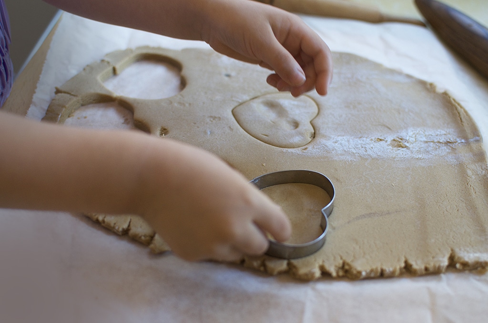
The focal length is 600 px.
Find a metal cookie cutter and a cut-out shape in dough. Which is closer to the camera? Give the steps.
Metal cookie cutter: pixel (325, 210), depth ≈ 37.5 cm
Cut-out shape in dough: pixel (278, 119), depth ≈ 47.1 cm
Compare the depths: 37.5 < 47.1
Closer to the camera: metal cookie cutter
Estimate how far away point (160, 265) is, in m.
0.372
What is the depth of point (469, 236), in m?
0.381
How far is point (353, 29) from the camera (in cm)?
63.1
